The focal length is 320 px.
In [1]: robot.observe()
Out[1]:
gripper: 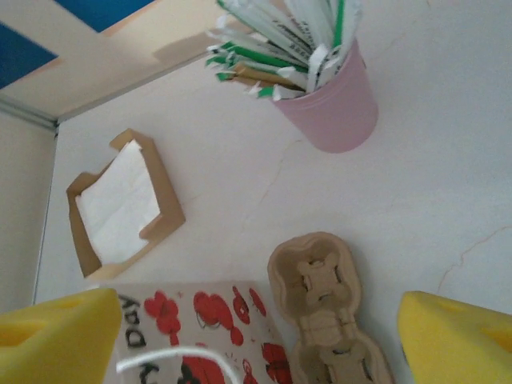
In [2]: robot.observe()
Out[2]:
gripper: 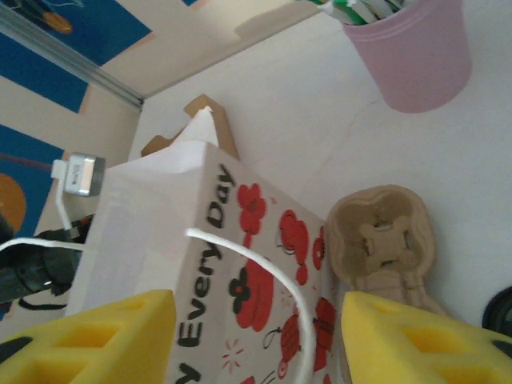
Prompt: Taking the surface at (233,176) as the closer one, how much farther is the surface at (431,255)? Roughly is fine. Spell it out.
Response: Six centimetres

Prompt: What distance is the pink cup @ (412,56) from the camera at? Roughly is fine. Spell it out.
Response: Thirty-one centimetres

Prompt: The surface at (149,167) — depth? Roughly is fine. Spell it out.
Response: Twenty-four centimetres

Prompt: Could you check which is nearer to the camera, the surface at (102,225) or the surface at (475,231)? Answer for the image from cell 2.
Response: The surface at (102,225)

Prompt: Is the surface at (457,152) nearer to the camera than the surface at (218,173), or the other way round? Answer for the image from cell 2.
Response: The surface at (218,173)

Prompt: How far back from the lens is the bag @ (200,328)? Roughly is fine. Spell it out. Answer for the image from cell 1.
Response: Thirty centimetres

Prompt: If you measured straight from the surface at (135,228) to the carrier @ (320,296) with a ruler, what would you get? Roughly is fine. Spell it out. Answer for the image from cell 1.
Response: Thirty-six centimetres

